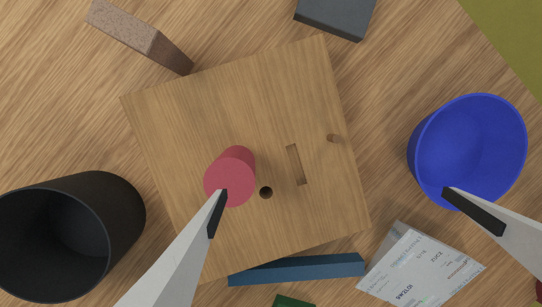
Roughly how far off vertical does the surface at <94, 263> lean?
2°

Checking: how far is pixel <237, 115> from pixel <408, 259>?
0.26 m

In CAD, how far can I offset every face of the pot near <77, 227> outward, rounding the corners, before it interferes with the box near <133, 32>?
0.12 m

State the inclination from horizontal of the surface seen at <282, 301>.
89°

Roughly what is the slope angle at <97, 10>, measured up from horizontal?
0°

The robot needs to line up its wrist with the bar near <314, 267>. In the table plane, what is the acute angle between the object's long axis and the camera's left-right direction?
2°

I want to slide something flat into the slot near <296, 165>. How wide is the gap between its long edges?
0.01 m

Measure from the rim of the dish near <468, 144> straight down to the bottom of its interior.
0.03 m

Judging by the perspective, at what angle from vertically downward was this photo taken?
10°

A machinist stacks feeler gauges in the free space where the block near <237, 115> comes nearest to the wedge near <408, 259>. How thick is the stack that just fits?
0.05 m

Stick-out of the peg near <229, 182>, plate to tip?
0.06 m

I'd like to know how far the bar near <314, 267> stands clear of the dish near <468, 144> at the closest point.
0.10 m

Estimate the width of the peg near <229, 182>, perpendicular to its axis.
0.03 m

